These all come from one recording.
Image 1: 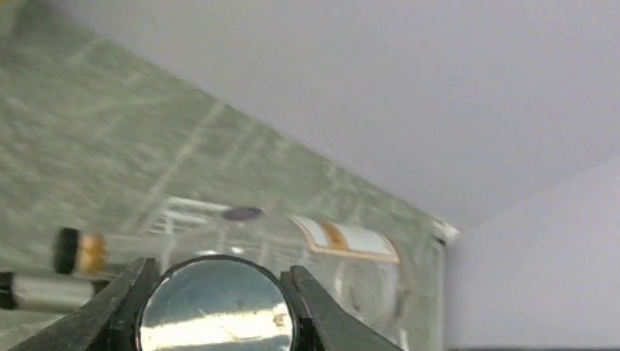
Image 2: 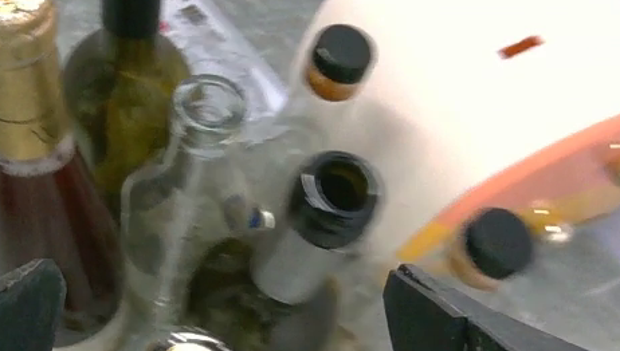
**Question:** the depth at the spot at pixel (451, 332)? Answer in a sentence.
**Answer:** The z-distance from the camera to the spot at pixel (451, 332) is 10.6 cm.

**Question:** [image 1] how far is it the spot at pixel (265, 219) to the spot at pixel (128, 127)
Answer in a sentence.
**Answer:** The distance separating the spot at pixel (265, 219) and the spot at pixel (128, 127) is roughly 25.9 cm.

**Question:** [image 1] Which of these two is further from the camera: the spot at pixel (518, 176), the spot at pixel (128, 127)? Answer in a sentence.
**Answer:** Of the spot at pixel (518, 176) and the spot at pixel (128, 127), the camera is farther from the spot at pixel (518, 176).

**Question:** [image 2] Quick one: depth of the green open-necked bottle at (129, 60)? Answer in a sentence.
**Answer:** The green open-necked bottle at (129, 60) sits 26.9 cm from the camera.

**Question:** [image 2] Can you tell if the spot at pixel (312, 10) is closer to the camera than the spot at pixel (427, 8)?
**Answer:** no

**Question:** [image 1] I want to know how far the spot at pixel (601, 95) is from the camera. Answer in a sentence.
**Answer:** Judging by eye, the spot at pixel (601, 95) is 62.0 cm from the camera.

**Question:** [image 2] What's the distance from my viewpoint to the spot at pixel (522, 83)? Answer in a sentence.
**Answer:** The distance from the camera to the spot at pixel (522, 83) is 31.6 cm.

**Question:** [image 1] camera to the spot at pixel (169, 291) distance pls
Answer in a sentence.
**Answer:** The scene depth at the spot at pixel (169, 291) is 10.8 cm.

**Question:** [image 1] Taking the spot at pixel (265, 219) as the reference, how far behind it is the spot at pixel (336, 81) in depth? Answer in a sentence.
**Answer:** Along the depth axis, the spot at pixel (336, 81) lies beyond the spot at pixel (265, 219) by 25.1 cm.

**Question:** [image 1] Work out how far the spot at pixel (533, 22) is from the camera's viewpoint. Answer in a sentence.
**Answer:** The range from the camera to the spot at pixel (533, 22) is 56.3 cm.

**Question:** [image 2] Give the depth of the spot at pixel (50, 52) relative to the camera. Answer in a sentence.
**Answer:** Relative to the camera, the spot at pixel (50, 52) sits at a depth of 16.2 cm.

